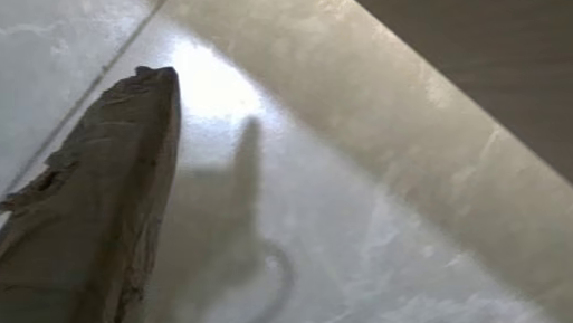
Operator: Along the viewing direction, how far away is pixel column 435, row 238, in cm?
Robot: 67.1 cm
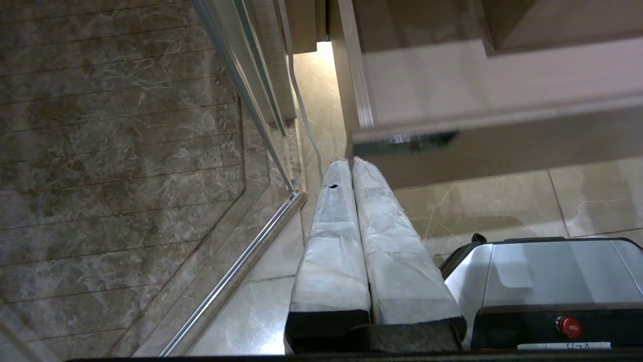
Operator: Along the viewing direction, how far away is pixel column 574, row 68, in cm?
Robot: 52.3 cm
